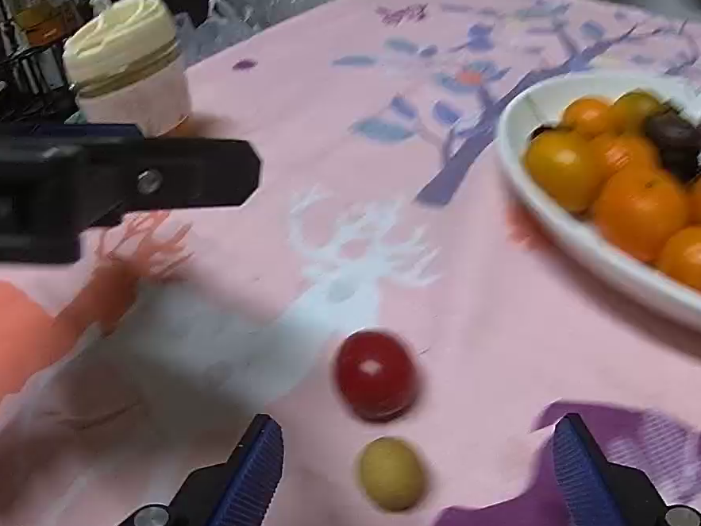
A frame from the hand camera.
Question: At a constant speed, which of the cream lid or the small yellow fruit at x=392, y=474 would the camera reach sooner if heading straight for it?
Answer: the small yellow fruit

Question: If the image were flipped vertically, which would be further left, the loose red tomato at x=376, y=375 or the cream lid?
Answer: the cream lid

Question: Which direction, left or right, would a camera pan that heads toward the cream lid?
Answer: left

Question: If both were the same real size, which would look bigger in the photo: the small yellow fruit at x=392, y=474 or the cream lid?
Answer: the small yellow fruit

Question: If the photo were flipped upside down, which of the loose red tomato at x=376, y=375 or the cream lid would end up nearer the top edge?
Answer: the loose red tomato

